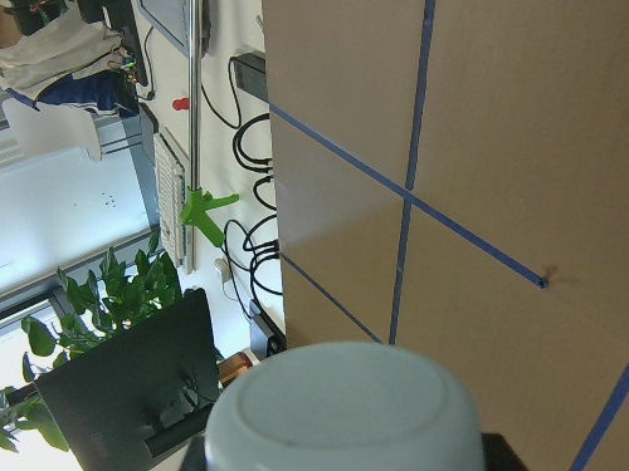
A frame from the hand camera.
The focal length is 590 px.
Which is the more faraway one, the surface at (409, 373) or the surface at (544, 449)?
the surface at (544, 449)
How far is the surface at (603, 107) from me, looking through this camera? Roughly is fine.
38 centimetres
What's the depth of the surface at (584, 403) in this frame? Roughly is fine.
50 centimetres
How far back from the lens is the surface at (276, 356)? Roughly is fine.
14 centimetres
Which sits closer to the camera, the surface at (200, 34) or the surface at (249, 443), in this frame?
the surface at (249, 443)
